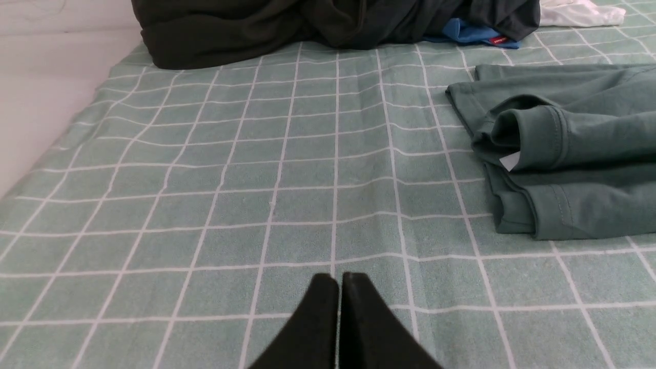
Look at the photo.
Operator: please estimate depth for the spot at x=527, y=154
A rough figure will do. Say it as you would aloud.
Robot: Twelve inches.
Operator: Not the pixel distance, the real one: how far is the spot at x=302, y=108 from the spot at x=527, y=154? A rough figure will do. Say it as you would aloud.
Robot: Nine inches.
Operator: I'd like the distance from the camera to the spot at x=234, y=18. A rough figure will do. Say it as you would aloud.
Robot: Twenty-two inches.
Operator: Which sits closer to the camera, the spot at x=472, y=227 or the spot at x=302, y=108, in this frame?
Robot: The spot at x=472, y=227.
Operator: I need to know: is the spot at x=166, y=17 over 10 inches from the camera? True or false?
Robot: True.
Operator: Which sits further from the lens, the spot at x=223, y=333 or the spot at x=377, y=130?
Robot: The spot at x=377, y=130.
Operator: Please determine how far apart the spot at x=166, y=17 and the spot at x=223, y=333 are. A rough figure will do. Say it as you would aloud.
Robot: Seventeen inches.
Operator: How far is the spot at x=472, y=227 away from the spot at x=234, y=18? A rough figure will do. Say it as you would aloud.
Robot: Sixteen inches.
